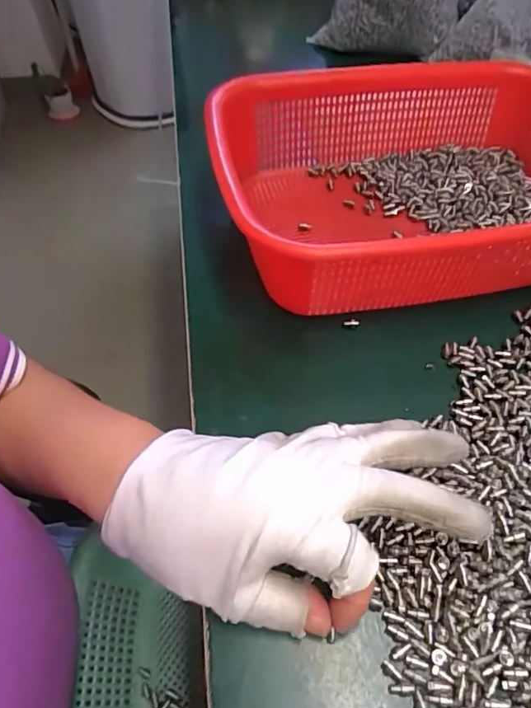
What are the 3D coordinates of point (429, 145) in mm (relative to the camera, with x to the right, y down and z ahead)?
(153, -186, 455)

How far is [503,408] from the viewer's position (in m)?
0.28

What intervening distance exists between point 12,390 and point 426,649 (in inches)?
10.16

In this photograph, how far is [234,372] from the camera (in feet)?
1.05

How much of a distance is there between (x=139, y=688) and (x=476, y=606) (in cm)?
24.5

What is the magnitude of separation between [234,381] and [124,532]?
12.7cm

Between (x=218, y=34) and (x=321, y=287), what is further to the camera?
(x=218, y=34)

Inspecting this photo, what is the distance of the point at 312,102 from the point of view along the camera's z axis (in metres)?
0.41

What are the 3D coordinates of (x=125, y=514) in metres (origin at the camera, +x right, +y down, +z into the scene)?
(-0.055, 0.067, 0.207)

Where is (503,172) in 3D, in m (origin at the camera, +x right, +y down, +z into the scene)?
(0.209, -0.154, 0.425)

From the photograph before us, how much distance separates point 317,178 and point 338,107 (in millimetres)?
55

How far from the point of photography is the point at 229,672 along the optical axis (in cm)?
20.7

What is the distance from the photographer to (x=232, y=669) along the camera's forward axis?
0.21 meters

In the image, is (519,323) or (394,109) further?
(394,109)

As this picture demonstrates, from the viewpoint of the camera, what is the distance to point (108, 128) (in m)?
2.35

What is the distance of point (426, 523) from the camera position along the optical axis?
0.20 metres

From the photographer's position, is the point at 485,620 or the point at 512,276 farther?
the point at 512,276

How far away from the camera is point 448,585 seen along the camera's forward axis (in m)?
0.22

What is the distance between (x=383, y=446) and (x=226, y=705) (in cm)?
12.7

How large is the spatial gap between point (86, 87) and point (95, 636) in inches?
105.30

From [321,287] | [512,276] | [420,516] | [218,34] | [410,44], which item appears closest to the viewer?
[420,516]

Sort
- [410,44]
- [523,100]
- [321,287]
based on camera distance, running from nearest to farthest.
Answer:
1. [321,287]
2. [523,100]
3. [410,44]

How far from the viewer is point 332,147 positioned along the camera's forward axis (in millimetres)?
443
